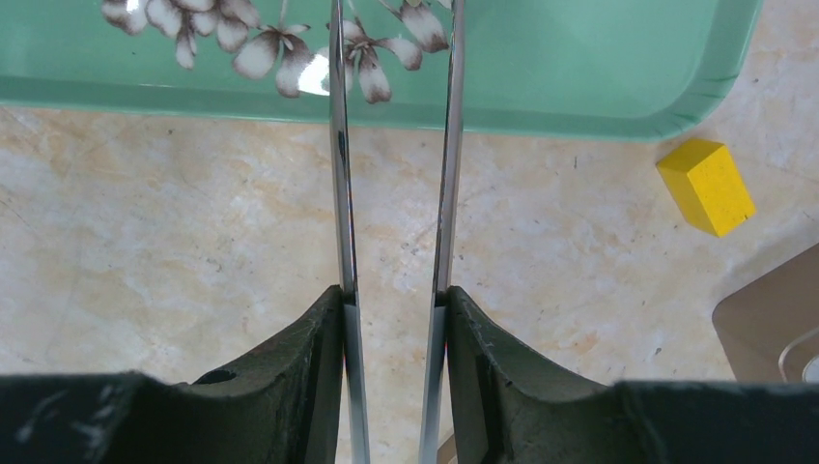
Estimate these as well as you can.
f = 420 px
Q: Determine whether the green tray seen at (589, 68) must move left or right to become horizontally centred in the image.
A: Left.
Q: The green tray seen at (589, 68) stays where it is. Does the yellow block seen at (697, 169) need to move up or down in the image to get there?
A: Up.
Q: In this wrist photo, which way must the yellow block seen at (697, 169) be shifted sideways to sit at the horizontal centre?
A: Left.
